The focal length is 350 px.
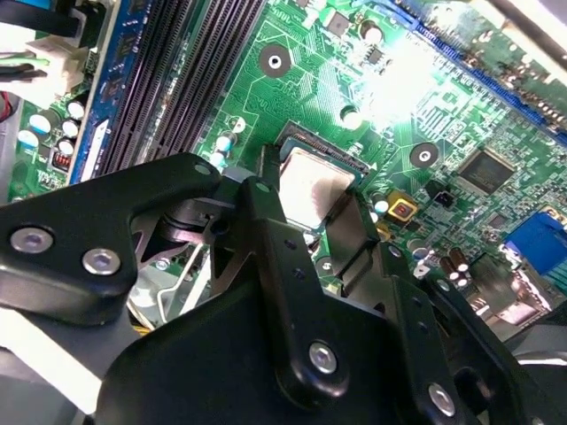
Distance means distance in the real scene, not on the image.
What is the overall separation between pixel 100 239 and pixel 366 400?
0.061 m

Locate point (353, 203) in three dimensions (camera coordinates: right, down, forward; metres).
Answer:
(0.030, -0.003, 0.149)

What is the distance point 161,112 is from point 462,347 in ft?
0.442

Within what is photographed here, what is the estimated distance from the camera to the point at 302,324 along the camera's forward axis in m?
0.068

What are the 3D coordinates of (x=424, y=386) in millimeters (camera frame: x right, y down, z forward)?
(28, 35, 69)

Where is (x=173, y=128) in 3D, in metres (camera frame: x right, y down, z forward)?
(-0.045, -0.033, 0.143)

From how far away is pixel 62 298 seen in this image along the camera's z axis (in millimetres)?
60

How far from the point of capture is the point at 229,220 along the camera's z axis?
0.112m

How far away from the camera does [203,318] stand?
6.7cm

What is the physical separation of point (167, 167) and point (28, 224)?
0.133 feet

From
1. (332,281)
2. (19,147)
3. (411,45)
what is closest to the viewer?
(411,45)

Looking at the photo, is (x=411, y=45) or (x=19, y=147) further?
(x=19, y=147)

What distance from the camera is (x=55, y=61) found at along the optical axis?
11.2 centimetres

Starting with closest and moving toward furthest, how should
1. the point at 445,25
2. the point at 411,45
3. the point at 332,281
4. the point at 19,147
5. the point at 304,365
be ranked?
the point at 304,365
the point at 445,25
the point at 411,45
the point at 19,147
the point at 332,281

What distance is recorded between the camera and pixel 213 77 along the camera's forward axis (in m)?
0.133

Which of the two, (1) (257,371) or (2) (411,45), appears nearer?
(1) (257,371)

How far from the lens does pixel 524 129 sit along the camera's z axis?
14.6cm

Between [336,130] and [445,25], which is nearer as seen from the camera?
[445,25]

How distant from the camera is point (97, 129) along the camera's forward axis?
0.122 m

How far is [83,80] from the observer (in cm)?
13.0

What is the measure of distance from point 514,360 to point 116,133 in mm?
156

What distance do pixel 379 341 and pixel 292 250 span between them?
0.030 meters

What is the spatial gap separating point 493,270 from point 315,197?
99 mm
